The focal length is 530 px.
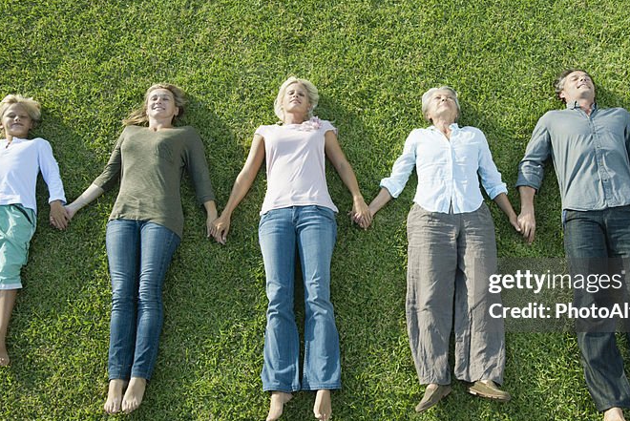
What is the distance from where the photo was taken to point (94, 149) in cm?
589

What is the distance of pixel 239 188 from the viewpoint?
531 cm

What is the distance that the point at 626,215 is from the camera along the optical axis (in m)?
4.51

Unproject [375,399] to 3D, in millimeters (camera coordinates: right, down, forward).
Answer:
(528, 1604, 4592)

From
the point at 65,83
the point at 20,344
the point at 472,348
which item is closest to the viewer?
the point at 472,348

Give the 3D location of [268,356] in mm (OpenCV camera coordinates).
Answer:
(-364, 1197, 4536)

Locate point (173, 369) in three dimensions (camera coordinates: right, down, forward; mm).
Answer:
(-1209, 1379, 4900)

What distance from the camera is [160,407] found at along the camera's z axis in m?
4.78

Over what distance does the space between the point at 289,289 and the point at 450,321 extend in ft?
4.60

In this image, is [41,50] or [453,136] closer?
[453,136]

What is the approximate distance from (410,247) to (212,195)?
6.51ft

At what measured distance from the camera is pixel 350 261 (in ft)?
16.8

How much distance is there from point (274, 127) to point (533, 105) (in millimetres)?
2772

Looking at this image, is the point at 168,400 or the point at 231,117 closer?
the point at 168,400

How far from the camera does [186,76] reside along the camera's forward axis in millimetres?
6075

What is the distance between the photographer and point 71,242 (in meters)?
5.50

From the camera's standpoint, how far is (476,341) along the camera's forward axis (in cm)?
436

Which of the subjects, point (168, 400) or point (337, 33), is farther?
point (337, 33)

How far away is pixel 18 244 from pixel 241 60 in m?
2.85

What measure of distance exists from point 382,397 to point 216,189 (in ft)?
8.54

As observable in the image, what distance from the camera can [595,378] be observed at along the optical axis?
13.5 ft

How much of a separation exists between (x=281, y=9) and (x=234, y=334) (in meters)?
3.71

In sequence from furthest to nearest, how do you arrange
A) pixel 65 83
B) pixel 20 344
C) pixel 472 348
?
pixel 65 83, pixel 20 344, pixel 472 348
